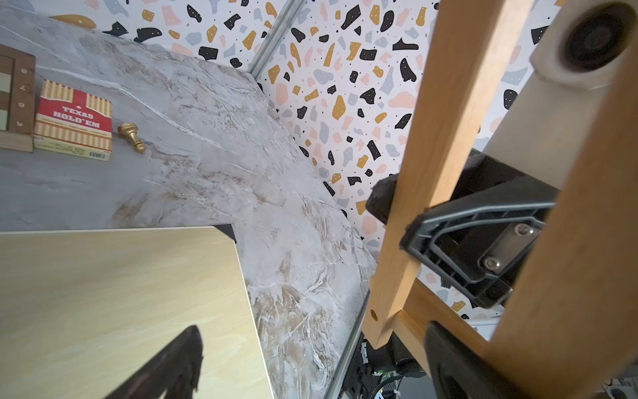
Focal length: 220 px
Operator: I need the approach-axis distance from the fingertips to the small gold pawn. Tell me briefly.
Robot: 280 mm along the approach axis.
Operator: how to center the jaws on the small gold pawn? left or right, up or down, how much
Answer in a sentence.
Robot: The move is 276 mm to the left and 36 mm up.
Operator: How big is the gap between the gripper tips and the large pale board at column 103, row 293? Answer in a sentence.
Robot: The large pale board at column 103, row 293 is 274 mm away.
